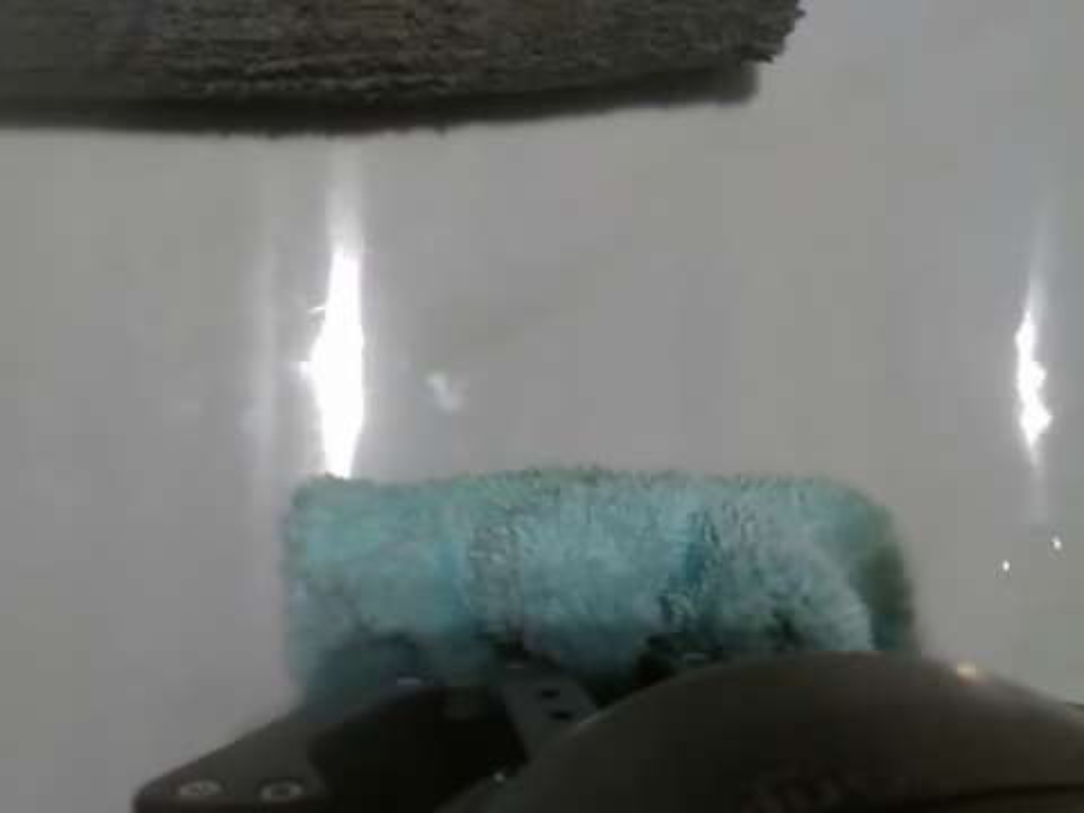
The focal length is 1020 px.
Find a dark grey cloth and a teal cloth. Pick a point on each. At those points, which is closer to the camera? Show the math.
Dark grey cloth: pixel (132, 48), depth ≈ 20.8 cm
Teal cloth: pixel (601, 567), depth ≈ 15.7 cm
Depths: 15.7 < 20.8
Answer: teal cloth
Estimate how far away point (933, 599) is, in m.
0.23
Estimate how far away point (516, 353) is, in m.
0.24
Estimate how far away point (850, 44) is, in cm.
24.7
